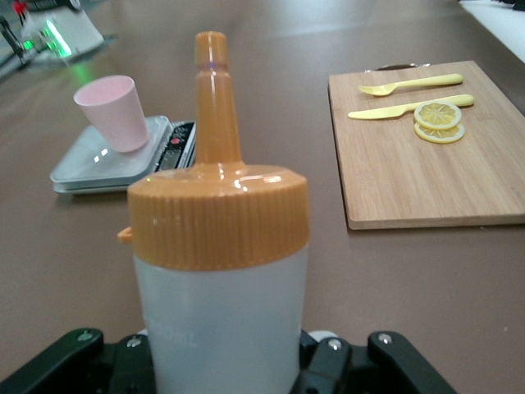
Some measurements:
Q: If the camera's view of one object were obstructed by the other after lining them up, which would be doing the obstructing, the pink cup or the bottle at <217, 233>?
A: the bottle
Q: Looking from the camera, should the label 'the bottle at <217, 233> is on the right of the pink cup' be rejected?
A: no
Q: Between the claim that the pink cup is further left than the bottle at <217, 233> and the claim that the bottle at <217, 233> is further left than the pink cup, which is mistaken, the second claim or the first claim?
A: the second claim
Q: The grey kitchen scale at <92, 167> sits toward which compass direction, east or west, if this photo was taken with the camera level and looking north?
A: west
